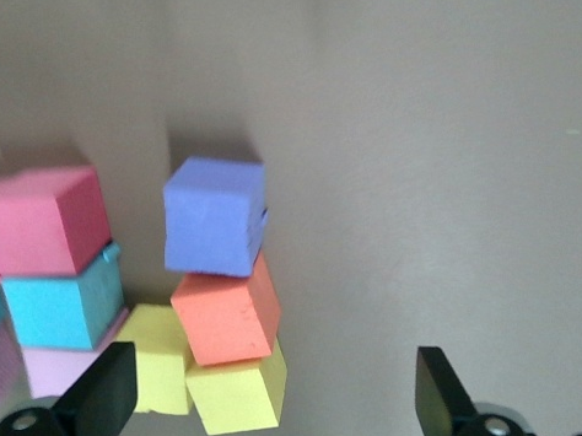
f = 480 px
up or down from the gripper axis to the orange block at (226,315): Down
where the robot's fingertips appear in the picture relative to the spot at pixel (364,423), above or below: Above
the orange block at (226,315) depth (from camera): 33.2 cm
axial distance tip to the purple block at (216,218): 14.8 cm
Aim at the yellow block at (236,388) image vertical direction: Down
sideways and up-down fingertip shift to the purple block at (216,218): Left: 4.9 cm / up: 3.2 cm
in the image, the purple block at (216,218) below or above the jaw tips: Above
